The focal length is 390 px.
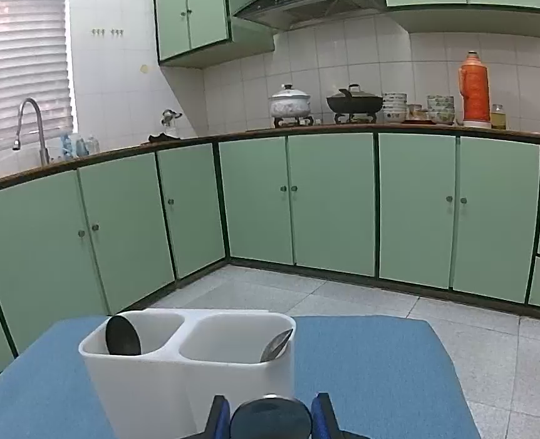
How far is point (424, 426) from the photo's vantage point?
11.36 inches

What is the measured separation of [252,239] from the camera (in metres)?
2.224

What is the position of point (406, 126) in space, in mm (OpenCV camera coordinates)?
(584, -425, 1577)

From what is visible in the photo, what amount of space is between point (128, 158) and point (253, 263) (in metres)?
0.968

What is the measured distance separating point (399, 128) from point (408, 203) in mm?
339

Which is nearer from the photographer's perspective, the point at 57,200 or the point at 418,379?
the point at 418,379

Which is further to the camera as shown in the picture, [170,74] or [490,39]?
[170,74]

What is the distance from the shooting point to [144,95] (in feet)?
7.877

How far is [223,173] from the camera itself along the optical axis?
2231 millimetres

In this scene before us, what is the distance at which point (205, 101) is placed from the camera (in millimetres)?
2867

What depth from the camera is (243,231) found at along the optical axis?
2251 mm

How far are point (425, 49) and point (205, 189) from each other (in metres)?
1.503

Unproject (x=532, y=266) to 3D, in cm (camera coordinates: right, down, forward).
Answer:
(111.9, 13.6, 136.2)

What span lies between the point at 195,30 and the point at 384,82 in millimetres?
1186

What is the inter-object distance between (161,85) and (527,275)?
244.5 centimetres

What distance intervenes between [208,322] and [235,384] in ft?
0.223

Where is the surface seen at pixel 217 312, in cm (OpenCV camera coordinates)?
(-4.0, 6.9, 27.8)

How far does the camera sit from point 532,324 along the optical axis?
133.8cm

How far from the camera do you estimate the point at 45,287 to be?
1.374 meters

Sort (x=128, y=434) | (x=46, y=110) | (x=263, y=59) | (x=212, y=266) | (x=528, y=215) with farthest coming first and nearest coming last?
(x=263, y=59) → (x=212, y=266) → (x=46, y=110) → (x=528, y=215) → (x=128, y=434)

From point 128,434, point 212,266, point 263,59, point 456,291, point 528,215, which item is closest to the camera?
point 128,434

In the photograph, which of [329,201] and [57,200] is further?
[329,201]

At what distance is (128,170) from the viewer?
172.4 centimetres
